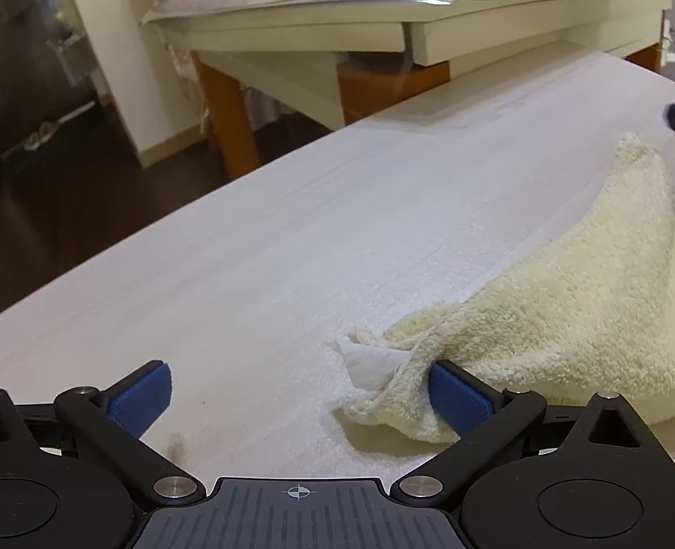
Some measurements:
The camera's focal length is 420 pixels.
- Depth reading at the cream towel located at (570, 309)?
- 15.4 centimetres
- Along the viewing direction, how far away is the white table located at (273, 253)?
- 23.2 centimetres
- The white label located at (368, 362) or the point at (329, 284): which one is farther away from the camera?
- the point at (329, 284)
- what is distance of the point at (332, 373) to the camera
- 17.5 centimetres
